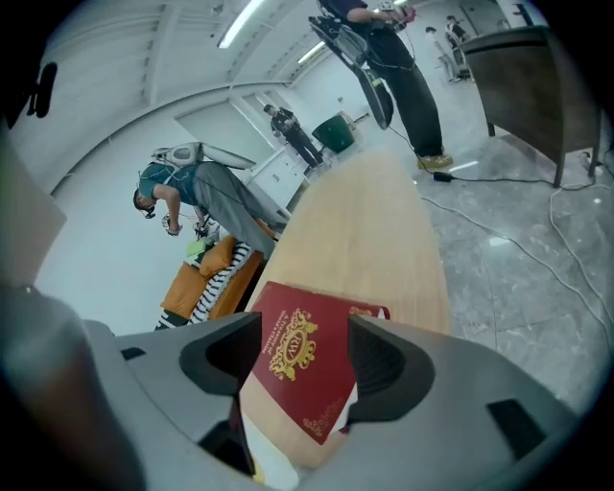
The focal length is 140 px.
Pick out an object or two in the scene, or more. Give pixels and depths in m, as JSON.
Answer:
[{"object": "table", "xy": [374, 221], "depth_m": 0.299}, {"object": "book", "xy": [302, 360], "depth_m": 0.159}]

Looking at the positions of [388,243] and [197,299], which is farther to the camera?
[197,299]

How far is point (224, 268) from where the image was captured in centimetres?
116.7

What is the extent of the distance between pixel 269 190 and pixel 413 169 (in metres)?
1.620

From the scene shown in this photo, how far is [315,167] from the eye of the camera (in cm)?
307.7

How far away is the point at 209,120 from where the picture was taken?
1.898m

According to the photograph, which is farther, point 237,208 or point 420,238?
point 237,208

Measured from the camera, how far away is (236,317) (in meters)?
0.072

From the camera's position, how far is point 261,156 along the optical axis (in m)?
2.649

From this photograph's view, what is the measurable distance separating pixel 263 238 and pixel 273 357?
106.0 centimetres

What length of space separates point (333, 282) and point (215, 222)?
5.910ft

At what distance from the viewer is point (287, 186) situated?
6.816 ft

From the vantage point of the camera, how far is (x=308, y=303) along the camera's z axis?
217mm

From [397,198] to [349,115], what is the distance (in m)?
5.348

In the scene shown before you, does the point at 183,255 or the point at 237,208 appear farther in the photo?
the point at 183,255

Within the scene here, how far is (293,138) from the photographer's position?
8.536 ft

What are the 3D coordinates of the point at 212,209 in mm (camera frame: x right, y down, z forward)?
(-660, -235, 918)

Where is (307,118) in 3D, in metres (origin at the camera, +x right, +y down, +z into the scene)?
(0.073, -3.781, 3.613)
